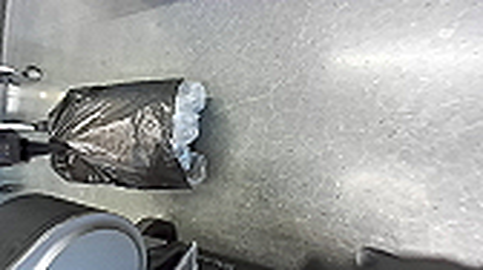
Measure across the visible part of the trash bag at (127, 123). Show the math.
True span ~ 21.4 cm
Opposite edges: (127, 84), (127, 185)
Span in the image = 185 - 84 = 101 px
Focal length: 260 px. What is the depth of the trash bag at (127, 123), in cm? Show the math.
Distance = focal length * true span / span in the image = 260 * 21.4 / 101 = 55.1 cm
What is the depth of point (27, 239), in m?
0.21
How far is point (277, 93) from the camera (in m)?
0.60
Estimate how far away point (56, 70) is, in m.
1.32
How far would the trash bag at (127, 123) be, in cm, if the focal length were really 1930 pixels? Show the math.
Distance = focal length * true span / span in the image = 1930 * 21.4 / 101 = 408.9 cm
